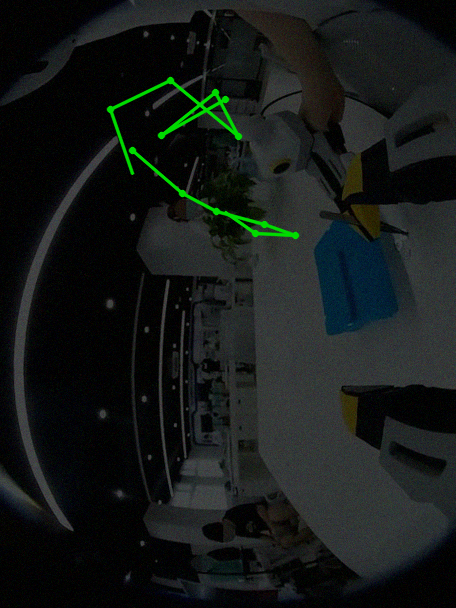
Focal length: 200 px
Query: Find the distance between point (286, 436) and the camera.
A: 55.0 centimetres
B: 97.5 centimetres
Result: A
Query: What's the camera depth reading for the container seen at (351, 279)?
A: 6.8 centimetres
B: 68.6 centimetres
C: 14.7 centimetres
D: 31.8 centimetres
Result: D
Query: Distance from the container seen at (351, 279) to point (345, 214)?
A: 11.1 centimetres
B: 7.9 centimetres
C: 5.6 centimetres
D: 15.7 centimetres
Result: D
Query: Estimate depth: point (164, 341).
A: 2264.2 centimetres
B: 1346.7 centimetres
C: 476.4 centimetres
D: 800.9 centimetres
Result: C
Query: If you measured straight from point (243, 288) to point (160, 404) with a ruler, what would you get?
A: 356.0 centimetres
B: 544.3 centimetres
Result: A
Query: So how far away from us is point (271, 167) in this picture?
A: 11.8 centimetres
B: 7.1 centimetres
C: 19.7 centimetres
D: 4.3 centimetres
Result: C
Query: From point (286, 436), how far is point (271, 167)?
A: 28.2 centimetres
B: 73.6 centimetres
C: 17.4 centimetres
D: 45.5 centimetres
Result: B
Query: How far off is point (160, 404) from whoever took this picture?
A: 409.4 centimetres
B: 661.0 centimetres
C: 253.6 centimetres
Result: A
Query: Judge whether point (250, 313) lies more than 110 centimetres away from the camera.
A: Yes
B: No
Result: A
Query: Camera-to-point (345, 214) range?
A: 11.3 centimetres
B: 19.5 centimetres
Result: B
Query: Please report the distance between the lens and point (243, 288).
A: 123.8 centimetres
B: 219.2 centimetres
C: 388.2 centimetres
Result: C
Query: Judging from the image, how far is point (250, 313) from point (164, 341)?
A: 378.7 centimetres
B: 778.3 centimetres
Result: A
